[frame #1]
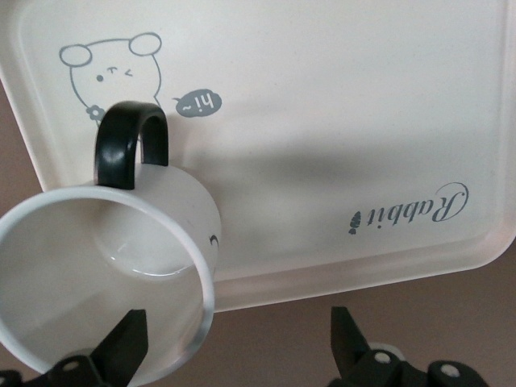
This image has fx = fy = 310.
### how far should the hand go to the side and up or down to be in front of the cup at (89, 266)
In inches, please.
3.5 inches left; 0.8 inches up

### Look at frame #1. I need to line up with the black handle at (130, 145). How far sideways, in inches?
1.7 inches left

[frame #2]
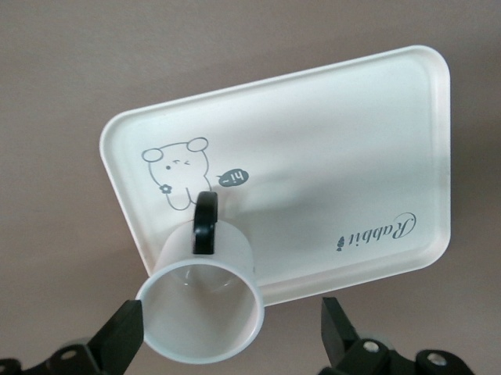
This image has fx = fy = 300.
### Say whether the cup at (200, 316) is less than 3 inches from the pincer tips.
Nope

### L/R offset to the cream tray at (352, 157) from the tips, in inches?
4.1 inches right

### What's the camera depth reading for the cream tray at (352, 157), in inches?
11.2 inches

